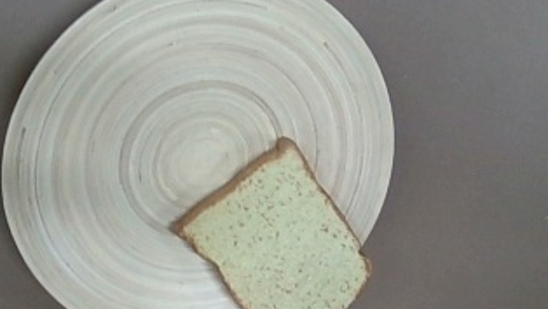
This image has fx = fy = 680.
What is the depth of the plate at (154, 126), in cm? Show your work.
True span ≈ 29.9 cm
Edge pixels: (40, 283), (348, 21)
Span in pixels = √((348 − 40)² + (283 − 21)²) = 404 px
Depth = focal length × true span / span in pixels = 680 × 29.9 / 404 = 50.3 cm
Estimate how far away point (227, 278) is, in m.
0.545
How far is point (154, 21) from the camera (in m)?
0.465
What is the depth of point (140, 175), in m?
0.526
